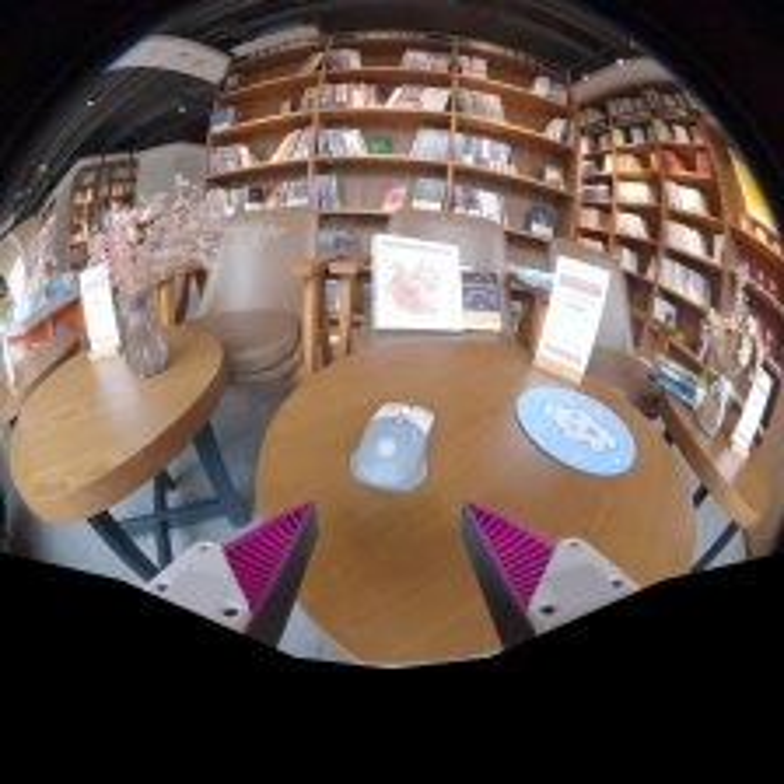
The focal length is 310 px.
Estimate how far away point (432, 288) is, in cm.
90.5
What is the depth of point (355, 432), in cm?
33.8
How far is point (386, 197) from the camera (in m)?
1.78
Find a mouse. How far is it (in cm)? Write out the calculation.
Pixel: (390, 453)
Edge pixels: (360, 442), (426, 451)
Size in pixels = sqrt((426 - 360)**2 + (451 - 442)**2) = 67 px
Real size ~ 6.2 cm
Distance from the camera = focal length * real size / size in pixels = 310 * 6.2 / 67 = 28.7 cm
